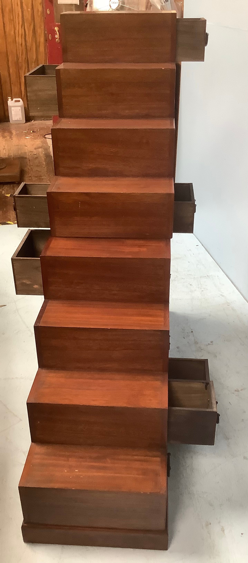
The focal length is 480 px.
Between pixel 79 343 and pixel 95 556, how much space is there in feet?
2.12

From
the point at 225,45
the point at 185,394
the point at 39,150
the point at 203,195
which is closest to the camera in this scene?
the point at 185,394

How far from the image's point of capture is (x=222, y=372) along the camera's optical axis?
7.14 ft

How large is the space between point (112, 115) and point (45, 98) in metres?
0.25

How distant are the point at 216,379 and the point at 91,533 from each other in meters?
0.89

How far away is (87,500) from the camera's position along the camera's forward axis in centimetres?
144

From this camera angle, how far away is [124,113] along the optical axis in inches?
62.0

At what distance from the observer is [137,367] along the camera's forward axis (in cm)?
155

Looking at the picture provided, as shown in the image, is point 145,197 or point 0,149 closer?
point 145,197

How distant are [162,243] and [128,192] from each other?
0.20 metres

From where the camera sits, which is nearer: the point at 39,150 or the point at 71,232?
the point at 71,232

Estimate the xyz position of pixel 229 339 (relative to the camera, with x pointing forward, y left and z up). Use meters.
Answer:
(2.38, -0.52, -0.29)

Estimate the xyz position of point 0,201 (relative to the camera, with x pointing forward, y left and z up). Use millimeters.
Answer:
(4066, 1038, 675)

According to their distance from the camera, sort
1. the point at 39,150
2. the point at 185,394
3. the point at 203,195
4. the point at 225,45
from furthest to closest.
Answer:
the point at 39,150 → the point at 203,195 → the point at 225,45 → the point at 185,394

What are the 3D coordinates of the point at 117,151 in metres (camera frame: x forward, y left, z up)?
(1.55, 0.02, 0.42)

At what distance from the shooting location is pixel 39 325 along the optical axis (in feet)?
4.87

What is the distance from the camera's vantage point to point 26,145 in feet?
17.0

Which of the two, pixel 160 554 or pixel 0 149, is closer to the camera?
pixel 160 554

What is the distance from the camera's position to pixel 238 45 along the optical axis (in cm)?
240

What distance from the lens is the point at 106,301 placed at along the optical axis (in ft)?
5.24

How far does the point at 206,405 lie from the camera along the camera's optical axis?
5.52 ft

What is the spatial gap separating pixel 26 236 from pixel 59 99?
49 centimetres

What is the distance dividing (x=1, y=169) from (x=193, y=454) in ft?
11.4
